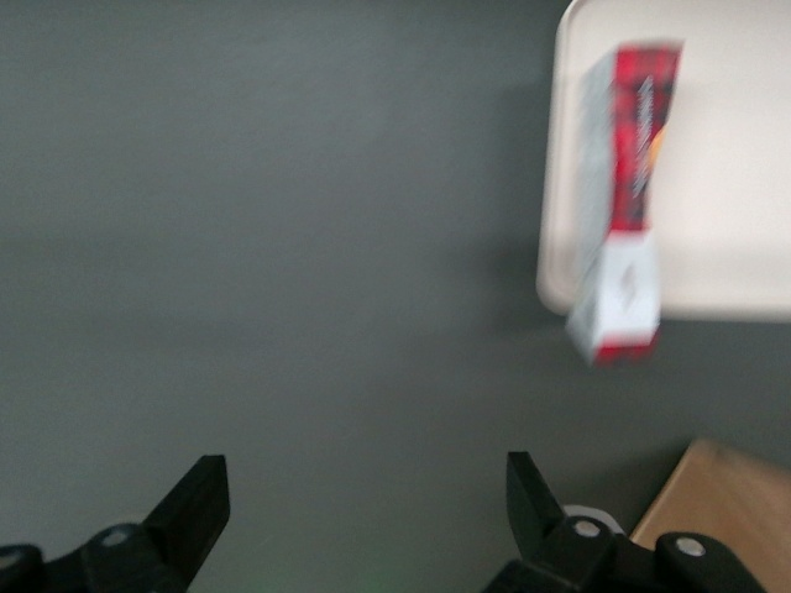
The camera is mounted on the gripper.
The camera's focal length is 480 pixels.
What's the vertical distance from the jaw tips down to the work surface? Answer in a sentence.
I'd estimate 30.6 centimetres.
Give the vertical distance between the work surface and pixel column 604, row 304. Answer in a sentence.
It's 7.7 centimetres up.
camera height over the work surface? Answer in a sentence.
The camera is at 44.5 centimetres.
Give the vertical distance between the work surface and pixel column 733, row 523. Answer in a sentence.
It's 9.1 centimetres up.
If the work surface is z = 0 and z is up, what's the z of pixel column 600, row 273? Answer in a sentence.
Its height is 6.7 centimetres.
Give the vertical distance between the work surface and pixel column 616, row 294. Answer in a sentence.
It's 7.5 centimetres up.
